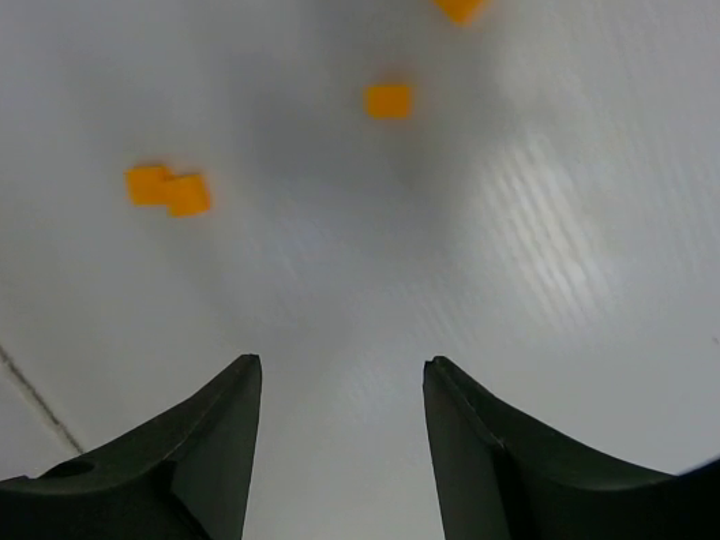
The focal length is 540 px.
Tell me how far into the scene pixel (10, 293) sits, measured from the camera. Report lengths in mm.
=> Approximately 271 mm.
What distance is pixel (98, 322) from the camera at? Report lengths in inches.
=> Approximately 10.6 in.
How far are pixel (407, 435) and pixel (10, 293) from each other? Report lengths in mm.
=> Approximately 216 mm.
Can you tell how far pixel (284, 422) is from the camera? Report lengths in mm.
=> Approximately 275 mm.
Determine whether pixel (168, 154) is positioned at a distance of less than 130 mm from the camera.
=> No.
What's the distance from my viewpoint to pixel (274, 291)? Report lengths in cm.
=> Approximately 25.0 cm.
